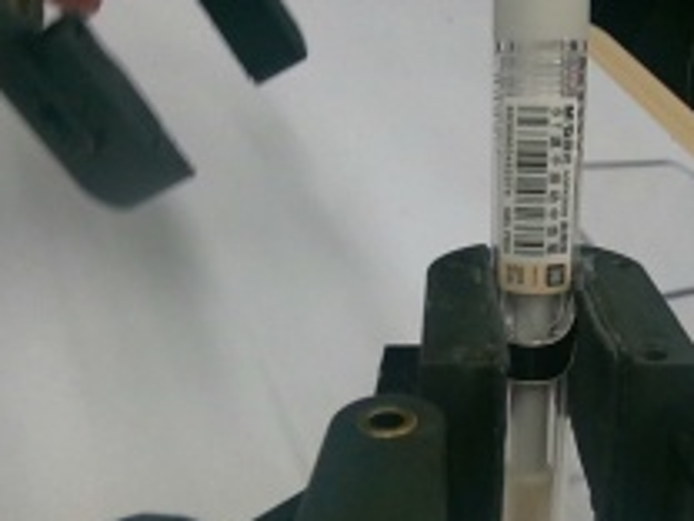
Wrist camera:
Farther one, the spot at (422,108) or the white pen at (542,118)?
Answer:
The spot at (422,108).
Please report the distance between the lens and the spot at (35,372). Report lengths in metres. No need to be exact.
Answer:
0.22 m.
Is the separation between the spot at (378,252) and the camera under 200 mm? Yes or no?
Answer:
No.
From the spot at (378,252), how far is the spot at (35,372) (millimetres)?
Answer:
129 mm.
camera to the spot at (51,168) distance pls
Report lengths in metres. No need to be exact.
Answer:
0.29 m.
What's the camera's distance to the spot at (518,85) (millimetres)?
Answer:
83 mm.
